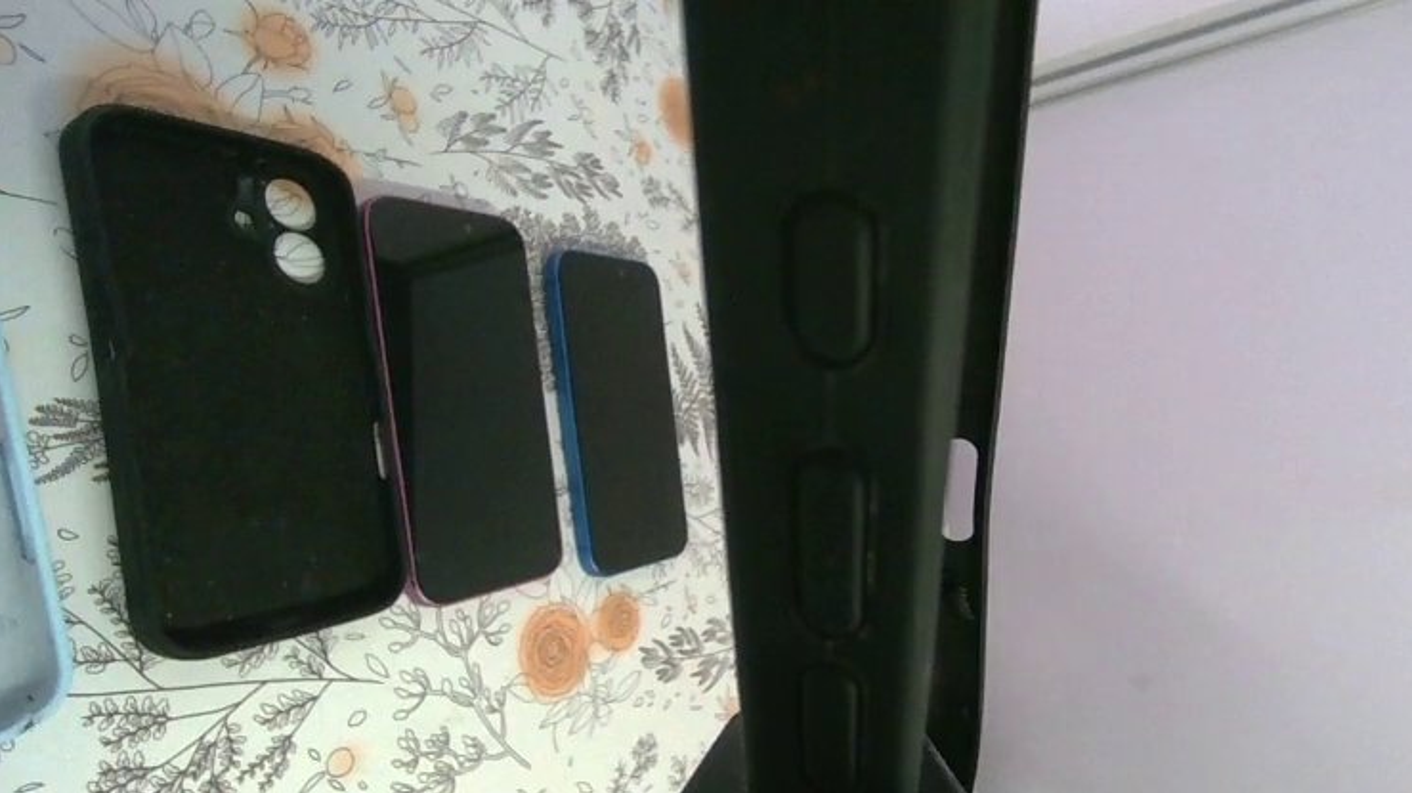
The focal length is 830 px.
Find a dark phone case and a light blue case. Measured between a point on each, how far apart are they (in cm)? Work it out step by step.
Dark phone case: pixel (256, 514), depth ≈ 24.3 cm
Light blue case: pixel (33, 644), depth ≈ 19.8 cm
Difference in the image plane ≈ 3.7 cm
Depth difference = 24.3 − 19.8 = 4.5 cm
Distance = √(difference in the image plane² + depth difference²) = √(3.7² + 4.5²) = 5.8 cm
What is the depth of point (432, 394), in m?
0.297
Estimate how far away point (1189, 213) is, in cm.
74.2
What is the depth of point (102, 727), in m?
0.210
